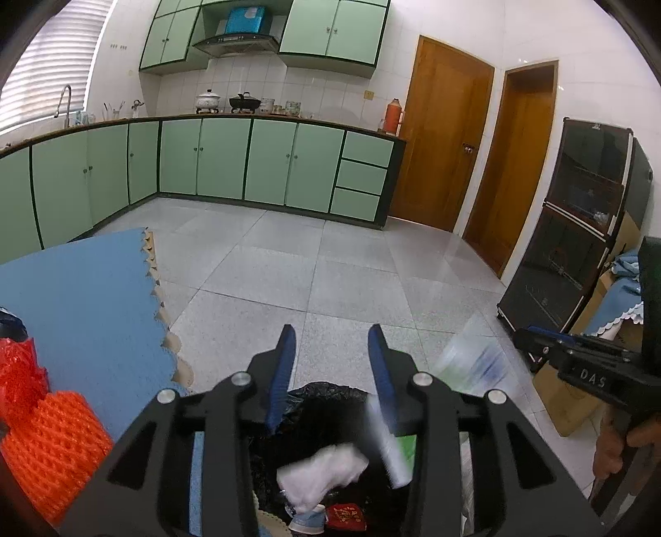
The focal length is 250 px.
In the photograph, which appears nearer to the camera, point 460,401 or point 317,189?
point 460,401

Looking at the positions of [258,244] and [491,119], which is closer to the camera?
[258,244]

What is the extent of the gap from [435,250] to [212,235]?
1690 mm

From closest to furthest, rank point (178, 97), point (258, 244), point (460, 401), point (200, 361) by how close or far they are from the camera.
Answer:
1. point (460, 401)
2. point (200, 361)
3. point (258, 244)
4. point (178, 97)

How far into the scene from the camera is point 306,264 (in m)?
1.38

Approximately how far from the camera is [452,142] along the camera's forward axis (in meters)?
2.15

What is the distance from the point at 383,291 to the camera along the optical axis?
4.241ft

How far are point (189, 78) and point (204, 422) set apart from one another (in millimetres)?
3127

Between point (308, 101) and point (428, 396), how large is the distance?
2560 millimetres

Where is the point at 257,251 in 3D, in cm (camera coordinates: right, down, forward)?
(-42.9, -11.5, 141.0)

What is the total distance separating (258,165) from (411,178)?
1.48m

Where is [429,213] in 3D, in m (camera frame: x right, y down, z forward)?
(1.026, -0.616, 2.530)

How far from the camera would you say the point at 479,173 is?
220.3 cm

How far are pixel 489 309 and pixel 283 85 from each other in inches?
100.15

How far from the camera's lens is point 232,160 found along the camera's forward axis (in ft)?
5.91

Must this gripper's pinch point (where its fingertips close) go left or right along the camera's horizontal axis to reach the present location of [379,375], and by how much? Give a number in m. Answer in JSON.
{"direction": "right", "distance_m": 0.019}

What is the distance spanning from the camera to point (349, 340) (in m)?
0.94

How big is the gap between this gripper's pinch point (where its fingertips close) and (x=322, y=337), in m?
0.83

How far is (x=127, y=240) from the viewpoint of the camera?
274mm

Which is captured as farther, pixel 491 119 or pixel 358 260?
pixel 491 119

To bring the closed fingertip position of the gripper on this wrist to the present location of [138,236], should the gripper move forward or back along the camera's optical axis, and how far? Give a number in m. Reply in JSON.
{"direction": "forward", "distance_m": 0.160}

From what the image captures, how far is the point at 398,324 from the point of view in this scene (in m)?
1.08

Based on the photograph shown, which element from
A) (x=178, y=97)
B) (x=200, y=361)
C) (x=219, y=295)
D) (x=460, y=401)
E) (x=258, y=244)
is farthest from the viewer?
(x=178, y=97)

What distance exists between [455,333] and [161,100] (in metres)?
3.47

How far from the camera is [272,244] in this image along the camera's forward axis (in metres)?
1.51

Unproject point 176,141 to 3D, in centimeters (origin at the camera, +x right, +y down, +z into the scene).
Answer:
(-137.2, -113.4, 169.7)

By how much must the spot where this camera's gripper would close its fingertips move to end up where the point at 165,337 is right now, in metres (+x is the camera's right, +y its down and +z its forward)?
(-0.135, 0.019, 0.036)
